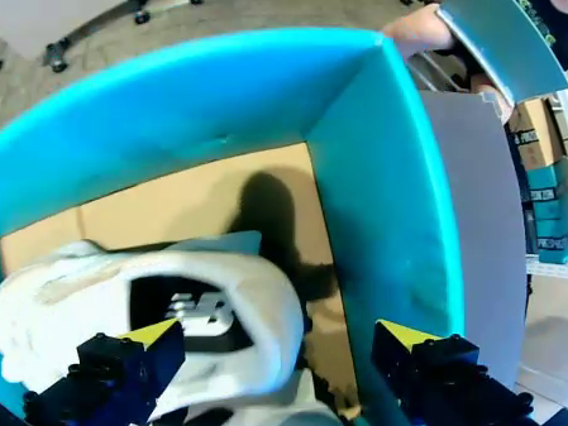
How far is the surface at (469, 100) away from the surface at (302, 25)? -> Close to 113.9 cm.
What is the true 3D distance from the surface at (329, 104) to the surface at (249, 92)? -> It comes to 5.7 cm.
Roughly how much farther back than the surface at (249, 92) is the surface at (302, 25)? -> 97.6 cm behind.
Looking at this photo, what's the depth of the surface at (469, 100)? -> It's about 27.5 cm away.
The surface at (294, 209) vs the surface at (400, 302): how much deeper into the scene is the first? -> The surface at (294, 209) is 8.8 cm farther back.
